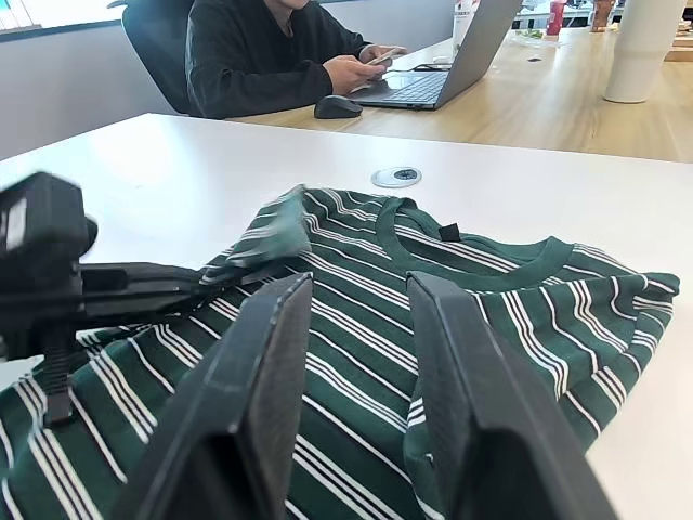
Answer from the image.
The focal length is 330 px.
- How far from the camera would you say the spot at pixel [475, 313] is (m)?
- About 0.071 m
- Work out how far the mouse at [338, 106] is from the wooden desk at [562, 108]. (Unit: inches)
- About 15.0 in
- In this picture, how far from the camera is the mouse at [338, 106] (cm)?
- About 62.0 cm
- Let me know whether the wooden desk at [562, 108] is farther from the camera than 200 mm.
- Yes
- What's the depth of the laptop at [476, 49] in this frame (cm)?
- About 62.9 cm
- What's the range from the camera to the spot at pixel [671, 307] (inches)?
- About 7.7 in
